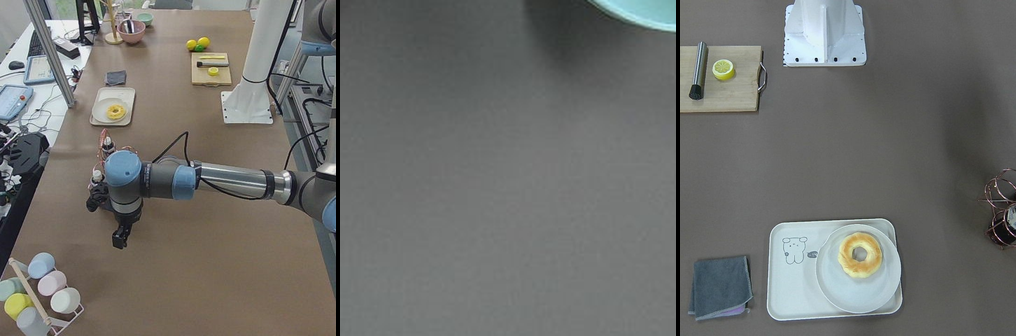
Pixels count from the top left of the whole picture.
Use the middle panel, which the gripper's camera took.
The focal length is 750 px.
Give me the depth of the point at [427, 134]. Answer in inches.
14.8 in
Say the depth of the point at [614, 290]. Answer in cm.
39.2 cm
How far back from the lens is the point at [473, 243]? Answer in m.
0.381 m
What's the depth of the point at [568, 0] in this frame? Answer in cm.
38.4 cm
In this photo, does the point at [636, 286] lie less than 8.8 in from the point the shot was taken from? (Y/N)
N
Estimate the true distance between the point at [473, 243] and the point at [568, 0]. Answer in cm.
13.2 cm
